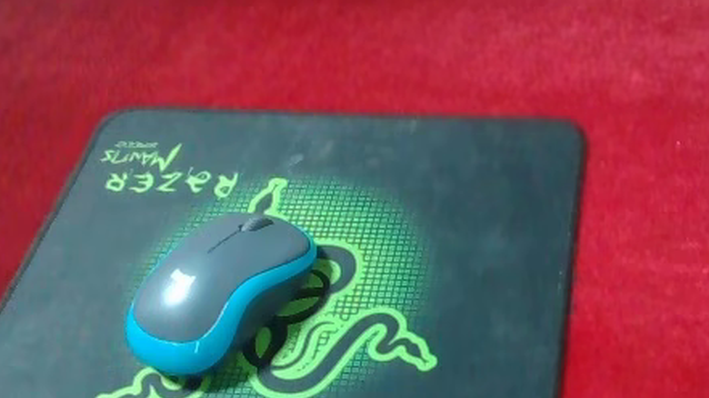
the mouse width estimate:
4.9 centimetres.
